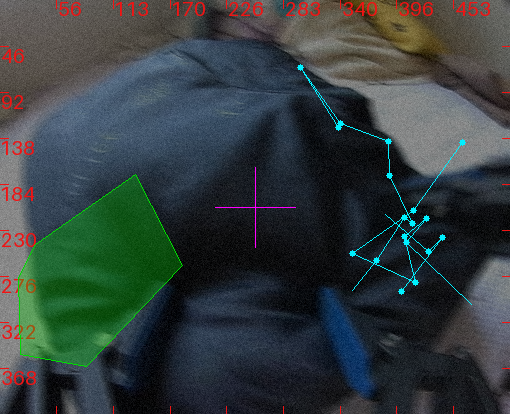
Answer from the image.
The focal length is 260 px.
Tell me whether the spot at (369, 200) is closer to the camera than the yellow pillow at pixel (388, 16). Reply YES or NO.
YES
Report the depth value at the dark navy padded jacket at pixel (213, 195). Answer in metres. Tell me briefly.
Close to 0.115 metres.
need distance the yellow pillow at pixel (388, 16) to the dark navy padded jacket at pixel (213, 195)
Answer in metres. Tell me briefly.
Close to 0.656 metres.
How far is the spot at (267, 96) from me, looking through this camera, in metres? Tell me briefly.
Roughly 0.141 metres from the viewpoint.
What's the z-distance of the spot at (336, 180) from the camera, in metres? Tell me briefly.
It's about 0.125 metres away.
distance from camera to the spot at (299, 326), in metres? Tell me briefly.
0.098 metres from the camera.
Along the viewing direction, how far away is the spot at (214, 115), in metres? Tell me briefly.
Roughly 0.135 metres from the viewpoint.
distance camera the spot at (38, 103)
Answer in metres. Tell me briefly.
About 0.557 metres.
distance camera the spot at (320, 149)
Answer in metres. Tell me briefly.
Somewhere near 0.128 metres.
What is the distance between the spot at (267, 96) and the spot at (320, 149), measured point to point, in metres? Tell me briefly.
The distance is about 0.044 metres.
